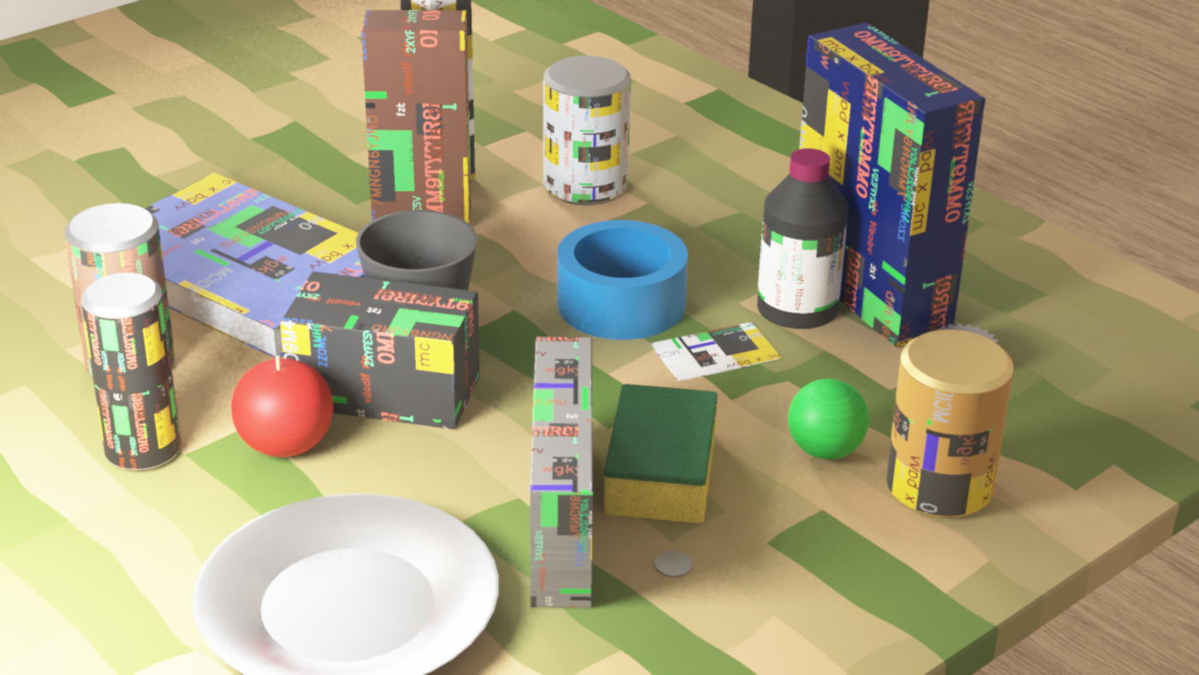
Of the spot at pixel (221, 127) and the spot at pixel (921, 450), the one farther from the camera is the spot at pixel (221, 127).
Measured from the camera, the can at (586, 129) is 1.64 m away.
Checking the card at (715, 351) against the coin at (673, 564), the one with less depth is the coin.
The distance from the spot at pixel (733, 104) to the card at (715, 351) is 0.43 m.
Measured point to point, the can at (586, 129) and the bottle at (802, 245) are 0.25 m apart.
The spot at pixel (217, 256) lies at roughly 1.55 m from the camera.
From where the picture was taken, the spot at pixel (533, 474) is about 1.21 m away.
